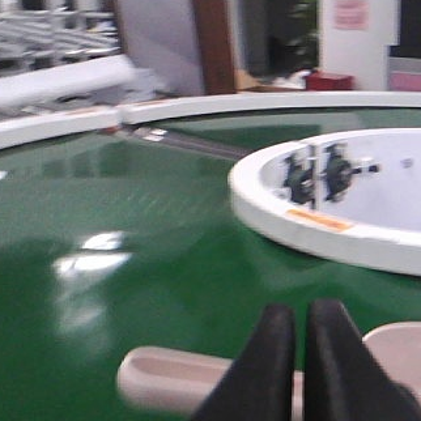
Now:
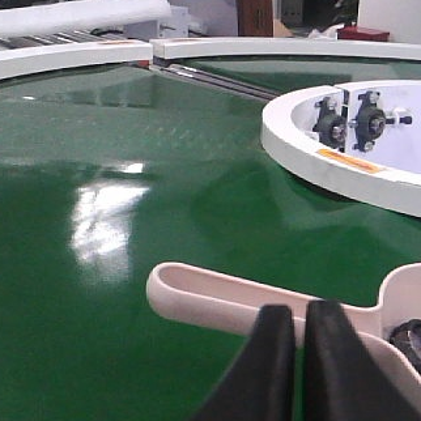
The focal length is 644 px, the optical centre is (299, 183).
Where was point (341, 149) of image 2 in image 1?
[312, 203]
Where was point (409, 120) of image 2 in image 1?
[377, 169]
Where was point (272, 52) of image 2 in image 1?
[238, 109]
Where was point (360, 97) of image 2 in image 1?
[326, 150]
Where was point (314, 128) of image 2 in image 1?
[284, 184]
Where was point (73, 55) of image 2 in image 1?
[39, 128]
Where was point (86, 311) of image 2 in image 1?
[62, 401]
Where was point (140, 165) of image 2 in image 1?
[112, 237]
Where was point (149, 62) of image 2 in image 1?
[115, 128]
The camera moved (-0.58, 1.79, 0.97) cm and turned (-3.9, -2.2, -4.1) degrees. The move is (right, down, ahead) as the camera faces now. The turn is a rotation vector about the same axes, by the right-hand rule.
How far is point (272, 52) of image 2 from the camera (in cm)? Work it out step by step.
Same point in image 1: (238, 109)
Lens distortion: small
Corrected for the turn = (238, 109) rotated by (3.9, 2.2, 4.1) degrees = (269, 61)
Disparity in y = 61 − 52 = 9 px, too small to triangulate
Depth ≈ 160.4 cm
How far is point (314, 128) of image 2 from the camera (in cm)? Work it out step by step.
Same point in image 1: (284, 184)
Lens distortion: small
Corrected for the turn = (284, 184) rotated by (3.9, 2.2, 4.1) degrees = (310, 140)
Disparity in y = 140 − 128 = 12 px
Pixels from centre = 140 − 183 = -43 px
Depth = (focal length × move down − pixels from centre × move ahead) ÷ disparity = (644 × 1.79 − (-43) × 0.97) ÷ 12 = (1152.76 − (-41.71)) ÷ 12 = 1194.47 ÷ 12 = 99.5 cm
